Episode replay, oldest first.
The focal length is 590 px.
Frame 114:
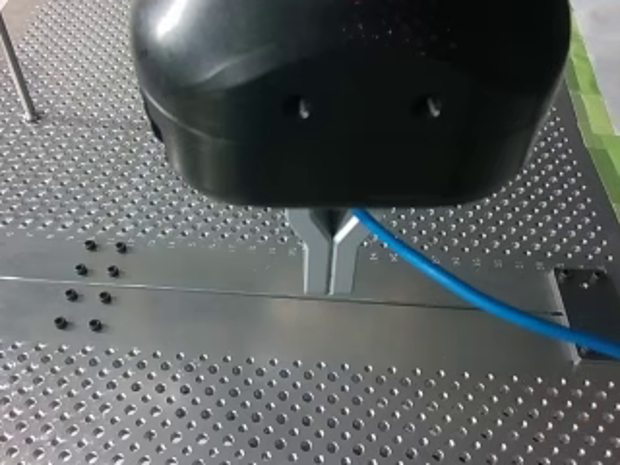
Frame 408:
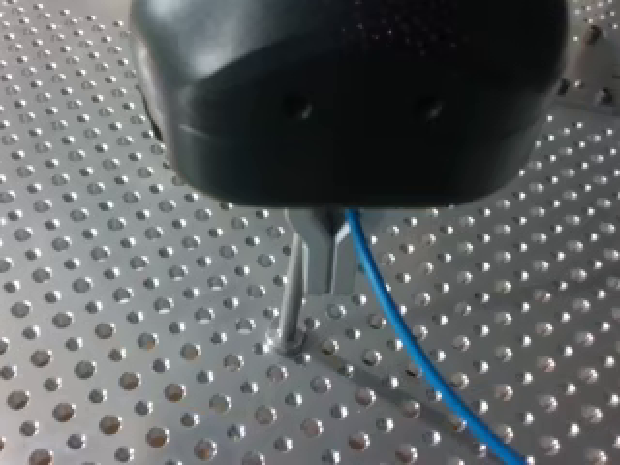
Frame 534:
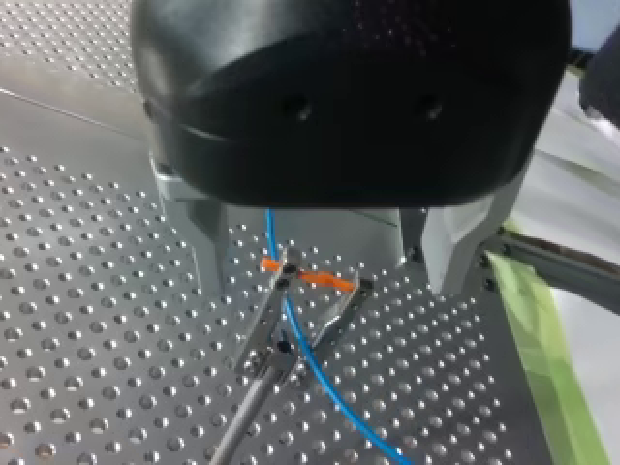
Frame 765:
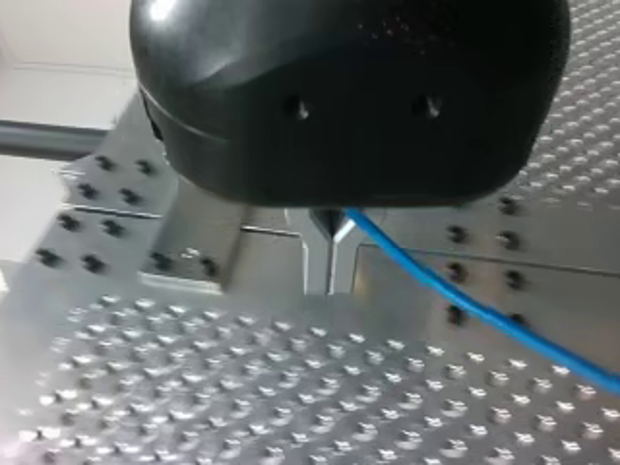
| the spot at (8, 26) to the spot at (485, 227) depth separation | 52.3in |
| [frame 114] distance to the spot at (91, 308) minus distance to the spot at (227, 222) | -3.2in |
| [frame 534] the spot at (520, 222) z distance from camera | 24.4in |
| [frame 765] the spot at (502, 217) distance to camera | 14.6in |
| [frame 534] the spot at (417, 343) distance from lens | 16.8in |
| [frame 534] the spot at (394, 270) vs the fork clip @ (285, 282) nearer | the fork clip @ (285, 282) |
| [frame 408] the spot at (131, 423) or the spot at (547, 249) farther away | the spot at (547, 249) |
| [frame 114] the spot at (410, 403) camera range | 18.8in |
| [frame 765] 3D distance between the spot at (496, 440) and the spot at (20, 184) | 57.1in |
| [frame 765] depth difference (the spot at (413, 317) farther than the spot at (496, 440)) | 1.9in |
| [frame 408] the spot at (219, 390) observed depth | 9.9in |
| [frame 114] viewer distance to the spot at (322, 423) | 18.0in |
